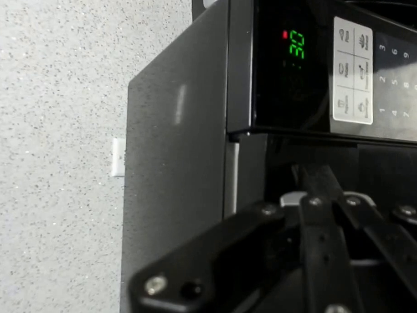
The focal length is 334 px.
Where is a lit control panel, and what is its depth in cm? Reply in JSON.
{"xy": [369, 76], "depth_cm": 22.9}
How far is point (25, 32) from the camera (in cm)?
55.4
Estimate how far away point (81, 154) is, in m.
0.61
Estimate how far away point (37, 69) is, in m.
0.56
